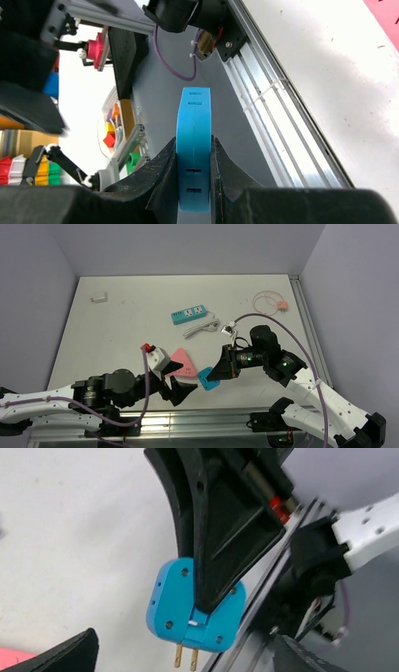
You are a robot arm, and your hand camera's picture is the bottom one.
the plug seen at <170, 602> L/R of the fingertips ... left
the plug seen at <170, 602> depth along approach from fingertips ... 5 centimetres
